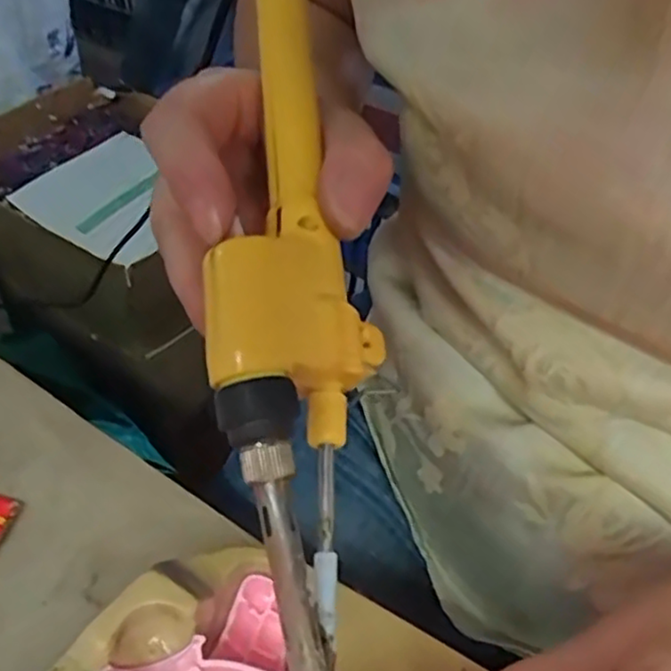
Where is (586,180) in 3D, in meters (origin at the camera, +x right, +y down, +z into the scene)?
(0.070, -0.043, 0.203)

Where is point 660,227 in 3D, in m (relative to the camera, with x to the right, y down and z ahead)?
(0.088, -0.029, 0.198)

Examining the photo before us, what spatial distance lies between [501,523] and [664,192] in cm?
15.8

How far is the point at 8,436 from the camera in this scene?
0.997 feet

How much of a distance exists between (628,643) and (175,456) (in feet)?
2.385

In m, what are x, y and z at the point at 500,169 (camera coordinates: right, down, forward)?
(0.050, -0.050, 0.219)

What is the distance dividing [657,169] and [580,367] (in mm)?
88

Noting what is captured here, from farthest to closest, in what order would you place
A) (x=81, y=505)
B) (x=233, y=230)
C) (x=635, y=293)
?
(x=81, y=505), (x=635, y=293), (x=233, y=230)

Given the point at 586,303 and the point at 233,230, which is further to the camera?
the point at 586,303

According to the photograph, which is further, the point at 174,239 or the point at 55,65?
the point at 55,65

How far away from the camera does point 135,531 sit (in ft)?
0.913

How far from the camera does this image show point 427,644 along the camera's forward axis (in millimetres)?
220

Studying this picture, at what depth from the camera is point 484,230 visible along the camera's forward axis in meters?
0.249

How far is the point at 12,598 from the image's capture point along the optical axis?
0.254 m

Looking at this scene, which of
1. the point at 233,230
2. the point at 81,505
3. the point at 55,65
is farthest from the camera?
the point at 55,65

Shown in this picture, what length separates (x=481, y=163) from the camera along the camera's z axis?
22.4cm

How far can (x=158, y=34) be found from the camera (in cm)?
116.4

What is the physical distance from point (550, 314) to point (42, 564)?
21.6 centimetres

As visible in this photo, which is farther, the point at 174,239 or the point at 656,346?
the point at 656,346

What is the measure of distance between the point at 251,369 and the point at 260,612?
11.1 centimetres

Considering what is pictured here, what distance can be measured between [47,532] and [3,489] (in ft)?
0.095

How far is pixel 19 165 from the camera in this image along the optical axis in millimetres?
827

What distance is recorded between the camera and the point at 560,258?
9.22 inches
